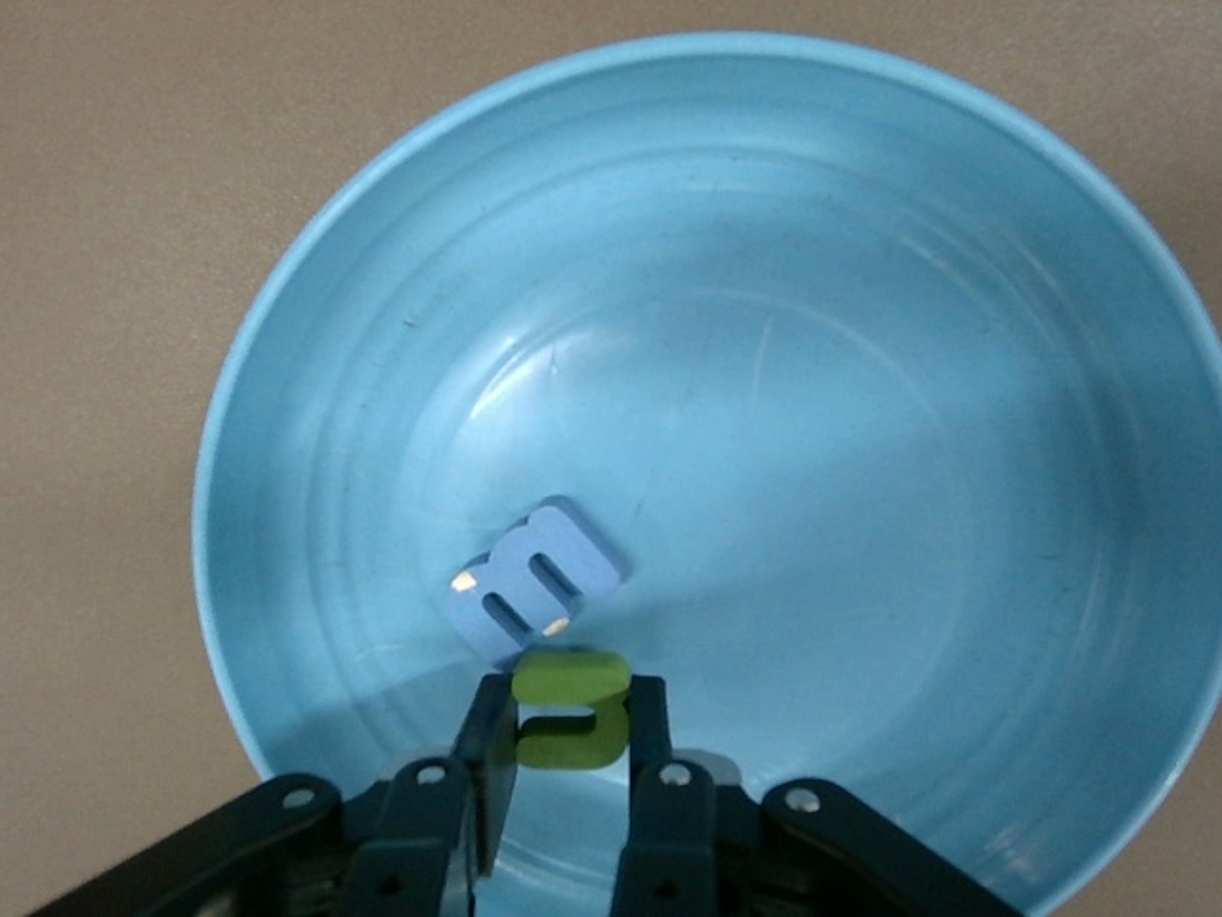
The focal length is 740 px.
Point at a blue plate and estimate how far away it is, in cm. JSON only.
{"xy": [854, 358], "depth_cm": 15.1}
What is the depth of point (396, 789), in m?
0.11
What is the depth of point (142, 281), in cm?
15.7
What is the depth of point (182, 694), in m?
0.18
